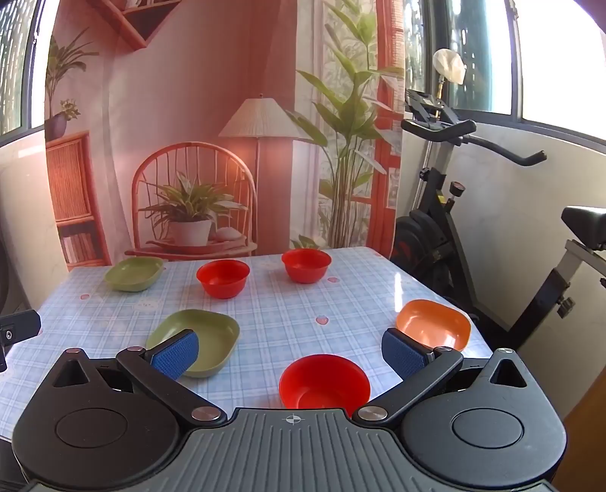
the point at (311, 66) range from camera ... 29 inches
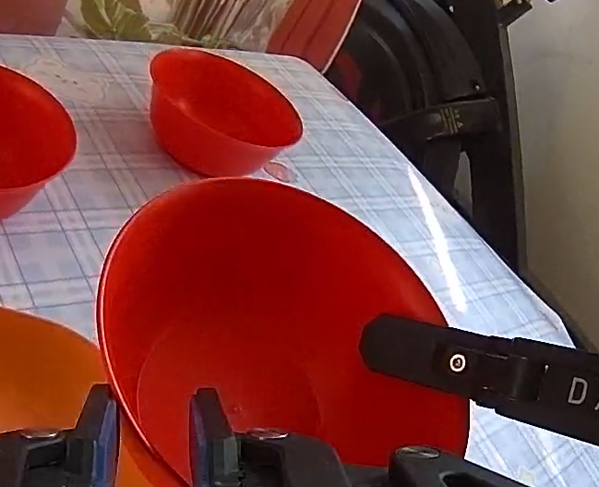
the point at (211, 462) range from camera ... 4 inches
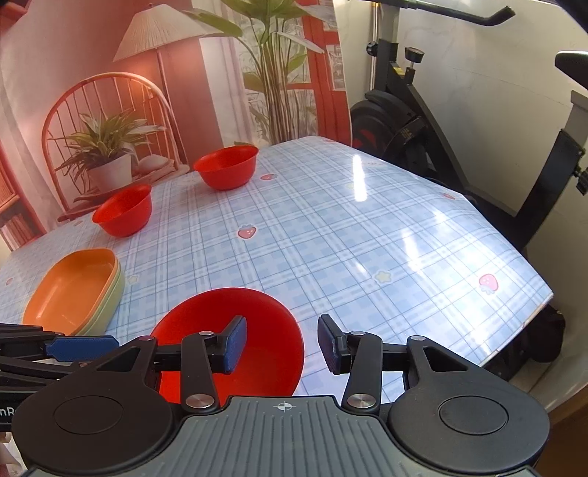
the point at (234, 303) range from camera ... 8 inches
